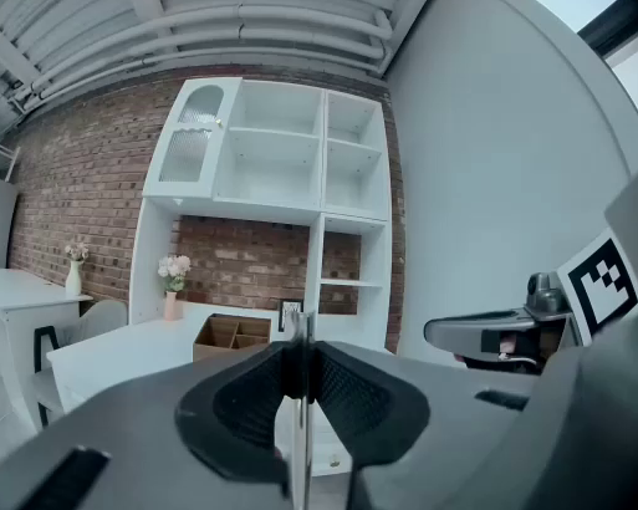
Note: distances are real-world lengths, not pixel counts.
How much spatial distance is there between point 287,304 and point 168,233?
2.206 feet

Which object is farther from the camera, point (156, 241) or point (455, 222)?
point (455, 222)

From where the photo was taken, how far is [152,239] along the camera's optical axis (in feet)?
1.983

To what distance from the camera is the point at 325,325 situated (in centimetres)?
88.3

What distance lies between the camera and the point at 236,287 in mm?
879

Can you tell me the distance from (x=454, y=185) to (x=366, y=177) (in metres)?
0.436

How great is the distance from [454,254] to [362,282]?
478 millimetres

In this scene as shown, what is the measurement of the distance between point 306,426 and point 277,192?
0.935 m

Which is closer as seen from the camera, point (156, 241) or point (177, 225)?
point (156, 241)

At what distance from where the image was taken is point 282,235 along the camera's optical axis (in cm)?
95.2

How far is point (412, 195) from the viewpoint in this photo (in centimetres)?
108.9

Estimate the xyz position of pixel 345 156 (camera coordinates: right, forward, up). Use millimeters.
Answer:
(131, 826, 463)

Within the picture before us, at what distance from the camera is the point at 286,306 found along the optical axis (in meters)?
0.852

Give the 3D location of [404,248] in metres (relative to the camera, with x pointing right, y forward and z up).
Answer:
(0.528, 1.124, 0.041)

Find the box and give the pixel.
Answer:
[231, 333]

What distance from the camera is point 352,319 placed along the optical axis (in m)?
0.919

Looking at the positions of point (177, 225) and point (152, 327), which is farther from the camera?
point (177, 225)

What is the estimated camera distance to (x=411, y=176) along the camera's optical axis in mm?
1094
